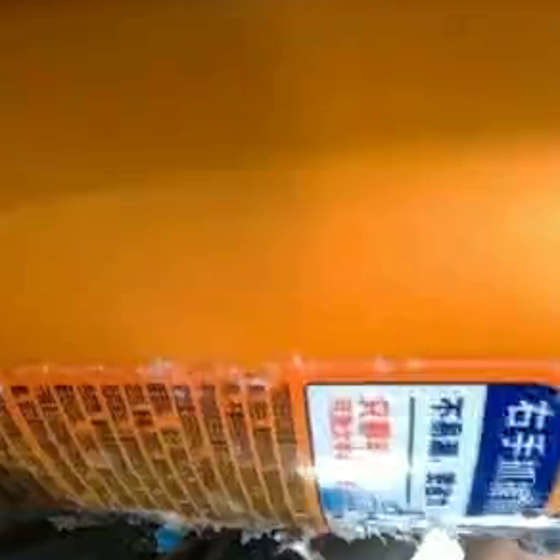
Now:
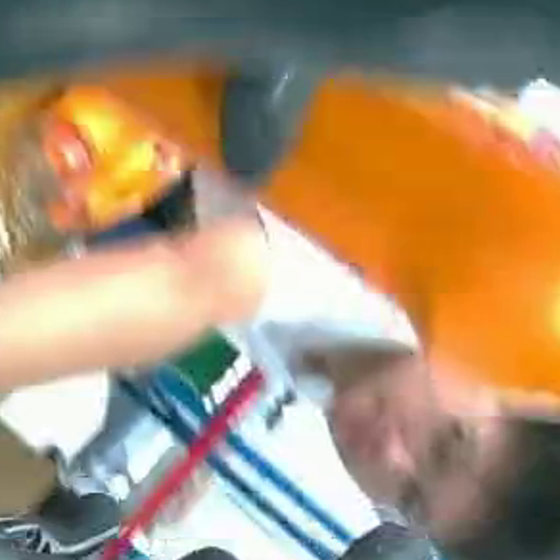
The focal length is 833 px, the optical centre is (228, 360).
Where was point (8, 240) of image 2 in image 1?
hidden
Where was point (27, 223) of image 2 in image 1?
hidden
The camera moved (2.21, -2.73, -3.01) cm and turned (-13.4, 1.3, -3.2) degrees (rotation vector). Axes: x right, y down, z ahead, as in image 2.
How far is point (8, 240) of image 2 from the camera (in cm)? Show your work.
Match in image 1: hidden, so can't triangulate
Depth ≈ 59.6 cm
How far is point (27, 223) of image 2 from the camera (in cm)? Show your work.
Match in image 1: hidden, so can't triangulate
Depth ≈ 58.1 cm
